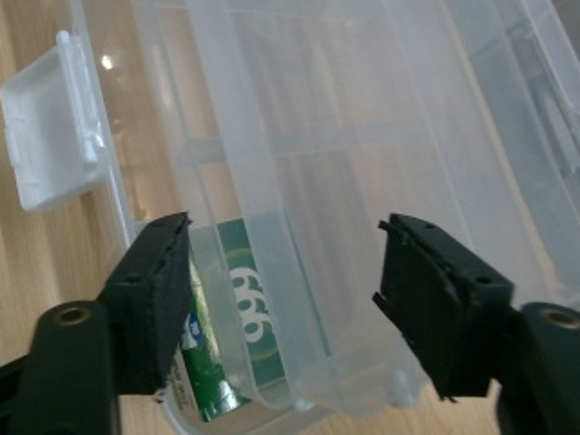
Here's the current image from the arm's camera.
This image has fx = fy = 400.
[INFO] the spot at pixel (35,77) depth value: 18 centimeters
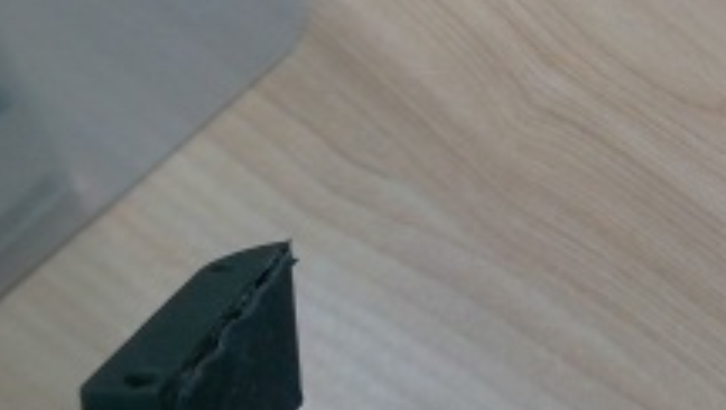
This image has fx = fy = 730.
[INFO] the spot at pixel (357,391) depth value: 17 centimeters
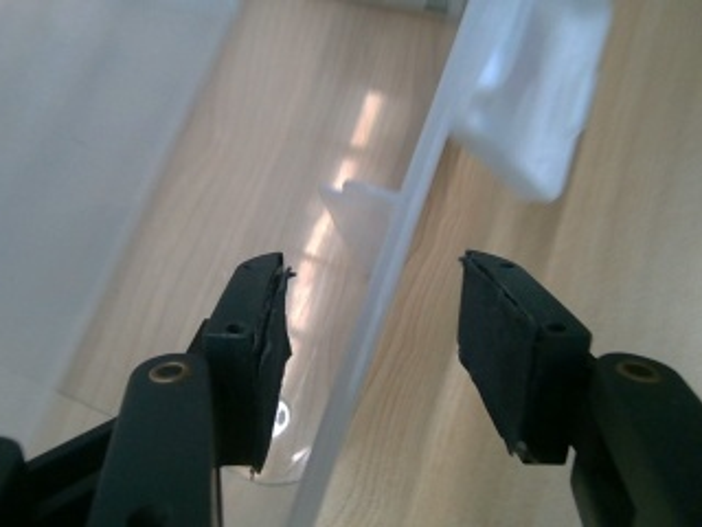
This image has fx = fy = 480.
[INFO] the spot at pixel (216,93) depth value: 21 centimeters
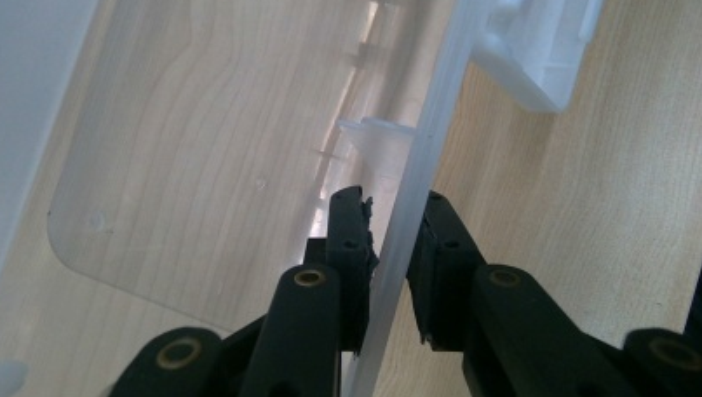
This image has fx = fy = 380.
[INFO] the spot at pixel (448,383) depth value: 17 centimeters
